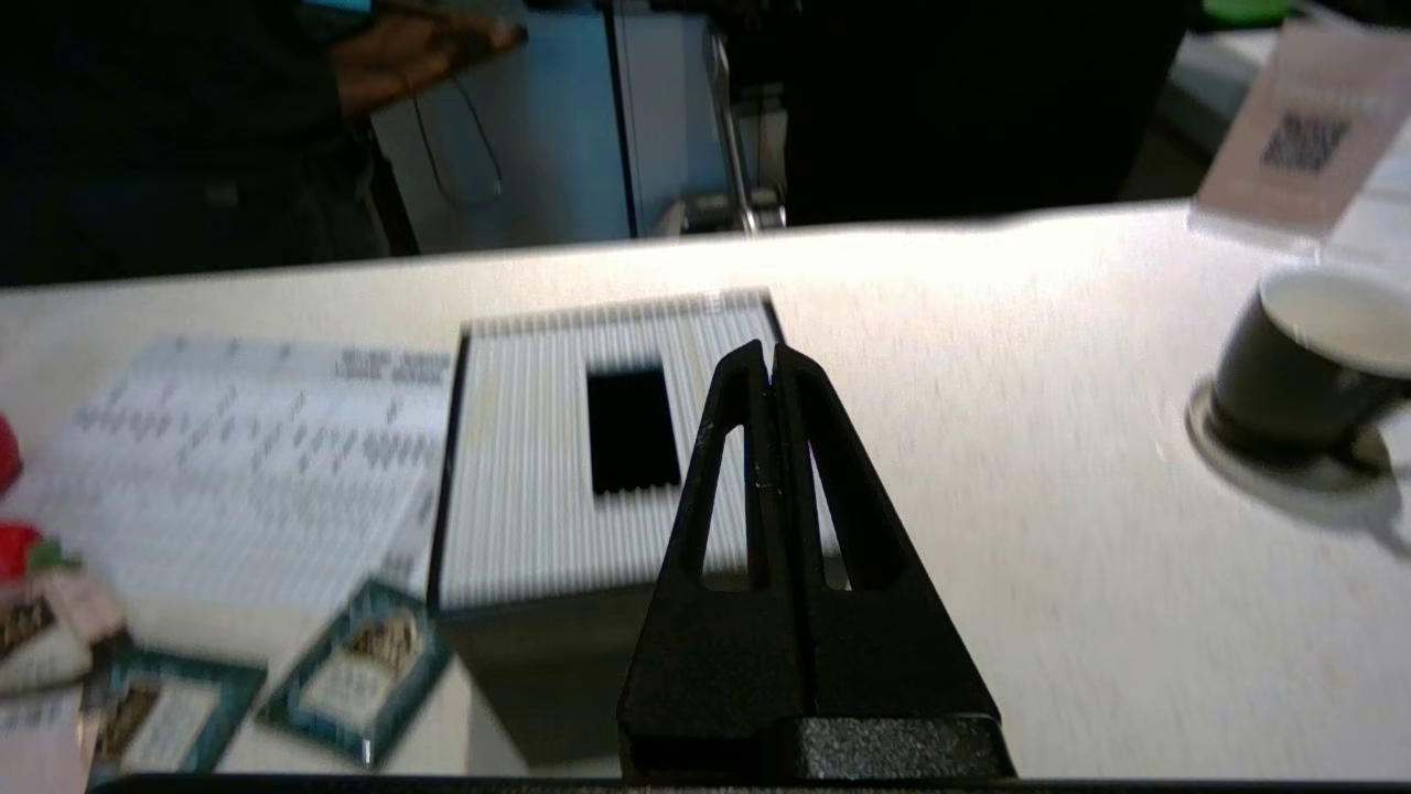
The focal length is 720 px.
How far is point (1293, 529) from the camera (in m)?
0.398
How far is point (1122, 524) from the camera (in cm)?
40.1
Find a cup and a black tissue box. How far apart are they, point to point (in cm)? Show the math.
Cup: pixel (1290, 375), depth ≈ 37.9 cm
Black tissue box: pixel (601, 442), depth ≈ 25.6 cm
Offset in the image plane ≈ 34.9 cm
Depth offset = 37.9 − 25.6 = 12.3 cm
Total distance = √(offset in the image plane² + depth offset²) = √(34.9² + 12.3²) = 37.0 cm
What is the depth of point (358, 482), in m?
0.434
